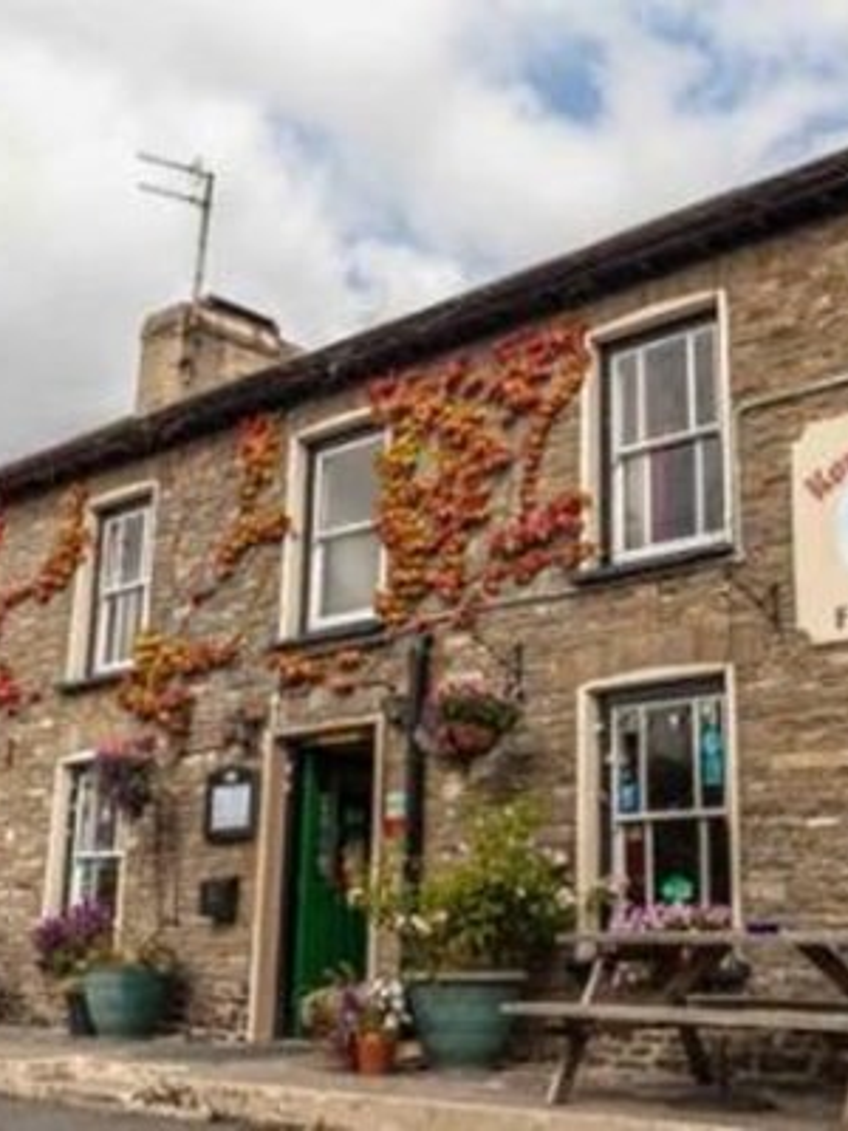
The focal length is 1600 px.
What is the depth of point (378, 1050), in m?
9.24
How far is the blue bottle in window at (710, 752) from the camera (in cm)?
962.5
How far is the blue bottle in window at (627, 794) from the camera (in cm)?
999.2
